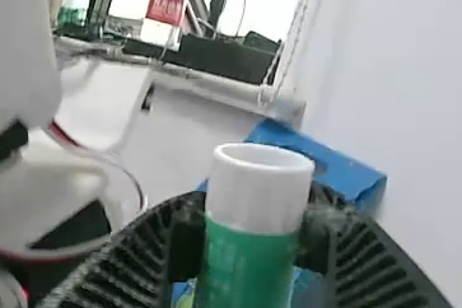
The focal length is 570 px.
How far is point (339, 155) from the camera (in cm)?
59.5
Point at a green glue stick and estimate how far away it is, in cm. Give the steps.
Position in the image: (257, 181)
Endpoints: (203, 266), (292, 281)
Size in pixels = sqrt((292 - 203)^2 + (281 - 266)^2) = 90 px
True size: about 1.8 cm
Distance = focal length * true size / size in pixels = 570 * 1.8 / 90 = 11.4 cm
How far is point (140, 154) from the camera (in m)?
0.85
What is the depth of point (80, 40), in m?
1.08
